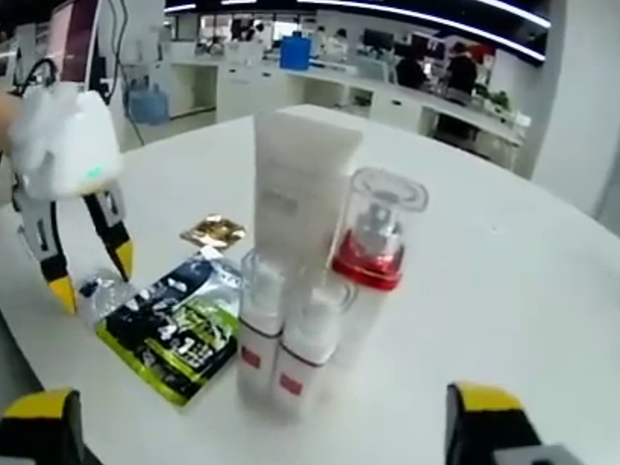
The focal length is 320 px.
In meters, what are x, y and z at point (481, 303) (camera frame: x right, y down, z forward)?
(0.210, 0.081, 0.339)

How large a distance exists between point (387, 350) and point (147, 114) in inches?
140.76

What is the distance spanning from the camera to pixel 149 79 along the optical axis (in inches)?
121.59

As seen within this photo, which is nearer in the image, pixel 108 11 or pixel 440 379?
pixel 440 379

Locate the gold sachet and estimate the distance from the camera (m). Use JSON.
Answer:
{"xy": [216, 232], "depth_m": 0.378}

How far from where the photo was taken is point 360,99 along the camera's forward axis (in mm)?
3720

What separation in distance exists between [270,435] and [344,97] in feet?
12.655

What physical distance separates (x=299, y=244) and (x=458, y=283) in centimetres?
28.0

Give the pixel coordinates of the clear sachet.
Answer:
[97,293]

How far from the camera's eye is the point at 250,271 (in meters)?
0.158

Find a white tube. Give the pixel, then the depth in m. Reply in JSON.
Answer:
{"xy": [303, 184], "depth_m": 0.159}

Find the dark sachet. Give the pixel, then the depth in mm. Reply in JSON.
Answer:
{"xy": [175, 327], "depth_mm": 244}

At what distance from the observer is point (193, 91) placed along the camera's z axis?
3.317 m

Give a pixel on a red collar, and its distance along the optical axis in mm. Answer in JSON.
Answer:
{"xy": [375, 252], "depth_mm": 156}

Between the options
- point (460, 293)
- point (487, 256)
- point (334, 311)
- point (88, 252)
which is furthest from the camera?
point (487, 256)

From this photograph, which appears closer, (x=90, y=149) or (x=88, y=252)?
(x=90, y=149)

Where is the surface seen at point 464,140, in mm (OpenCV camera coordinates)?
(1510, -889, 2727)

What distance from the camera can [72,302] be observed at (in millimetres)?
218

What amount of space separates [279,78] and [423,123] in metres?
1.265

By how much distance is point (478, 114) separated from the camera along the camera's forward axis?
268.4cm

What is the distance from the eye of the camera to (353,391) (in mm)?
227

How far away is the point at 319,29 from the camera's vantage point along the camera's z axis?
4583mm
